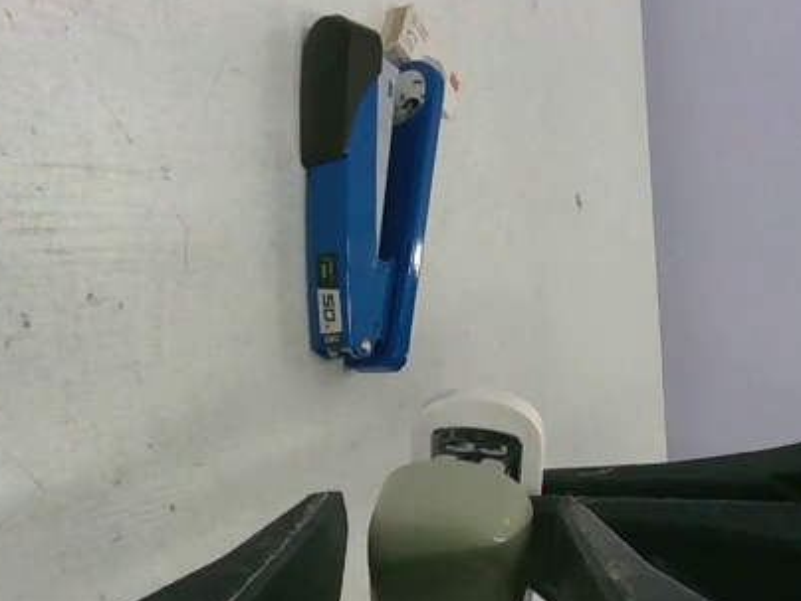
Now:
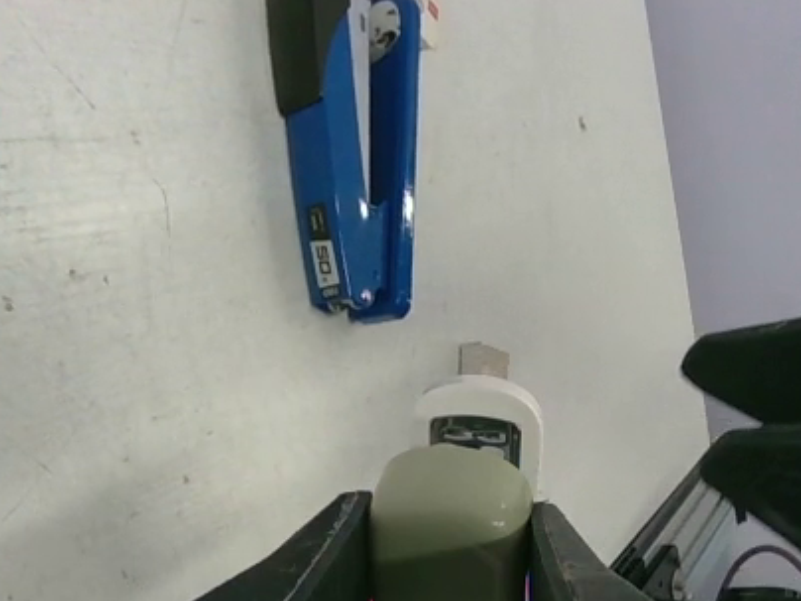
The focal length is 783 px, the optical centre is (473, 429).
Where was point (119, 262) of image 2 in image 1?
[136, 291]
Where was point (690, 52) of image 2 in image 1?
[684, 144]
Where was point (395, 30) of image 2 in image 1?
[419, 98]
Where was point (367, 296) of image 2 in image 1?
[367, 346]
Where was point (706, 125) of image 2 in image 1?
[693, 214]
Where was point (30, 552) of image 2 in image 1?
[14, 567]
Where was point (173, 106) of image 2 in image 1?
[204, 147]
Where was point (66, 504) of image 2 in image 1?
[55, 523]
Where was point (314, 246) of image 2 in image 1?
[320, 294]
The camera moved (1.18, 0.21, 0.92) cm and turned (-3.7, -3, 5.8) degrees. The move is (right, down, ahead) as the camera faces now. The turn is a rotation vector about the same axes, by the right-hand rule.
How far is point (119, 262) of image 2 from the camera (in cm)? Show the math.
In image 1: (136, 291)
Lens distortion: small
Without the rotation = (136, 291) rotated by (3.7, 3, -5.8) degrees = (165, 274)
Disparity in x = 165 - 119 = 46 px
Pixels from centre = 165 - 473 = -308 px
Depth = (focal length · move right - pixels from centre · move ahead) / disparity = (783 · 1.18 - (-308) · 0.92) / 46 = (923.94 - (-283.36)) / 46 = 1207.3 / 46 = 26.2 cm
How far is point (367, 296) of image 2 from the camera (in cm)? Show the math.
In image 1: (367, 346)
Lens distortion: small
Without the rotation = (367, 346) rotated by (3.7, 3, -5.8) degrees = (397, 304)
Disparity in x = 397 - 367 = 30 px
Pixels from centre = 397 - 473 = -76 px
Depth = (focal length · move right - pixels from centre · move ahead) / disparity = (783 · 1.18 - (-76) · 0.92) / 30 = (923.94 - (-69.92)) / 30 = 993.86 / 30 = 33.1 cm
